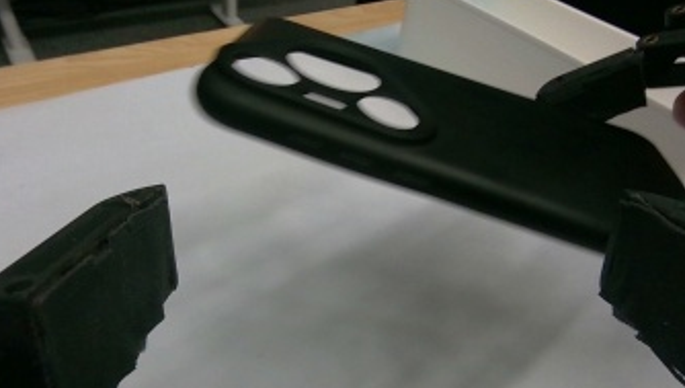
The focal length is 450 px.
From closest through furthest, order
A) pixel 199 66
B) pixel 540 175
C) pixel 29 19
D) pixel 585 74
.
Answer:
pixel 540 175, pixel 585 74, pixel 199 66, pixel 29 19

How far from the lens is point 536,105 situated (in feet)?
0.545

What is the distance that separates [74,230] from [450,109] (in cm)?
11.0

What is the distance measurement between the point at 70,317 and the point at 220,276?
190mm

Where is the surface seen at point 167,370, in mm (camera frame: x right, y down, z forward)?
(-81, 82, 207)

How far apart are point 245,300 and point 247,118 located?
0.152m

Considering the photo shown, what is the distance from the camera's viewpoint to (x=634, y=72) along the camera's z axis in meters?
0.171

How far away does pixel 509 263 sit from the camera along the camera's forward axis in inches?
11.23

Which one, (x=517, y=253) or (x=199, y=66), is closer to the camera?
(x=517, y=253)

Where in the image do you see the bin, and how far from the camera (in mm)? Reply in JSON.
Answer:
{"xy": [528, 35], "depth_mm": 321}

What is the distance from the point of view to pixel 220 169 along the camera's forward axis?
1.015 ft

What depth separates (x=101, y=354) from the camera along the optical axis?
0.069m

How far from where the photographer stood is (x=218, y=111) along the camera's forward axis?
0.361 ft

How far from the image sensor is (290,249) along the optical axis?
0.267m

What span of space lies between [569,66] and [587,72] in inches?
5.72

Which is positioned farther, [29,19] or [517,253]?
[29,19]

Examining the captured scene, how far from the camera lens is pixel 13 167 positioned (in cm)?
28.3

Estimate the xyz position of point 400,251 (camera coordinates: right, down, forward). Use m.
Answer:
(0.037, 0.036, 0.279)

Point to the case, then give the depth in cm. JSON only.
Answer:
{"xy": [444, 148], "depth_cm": 12.2}
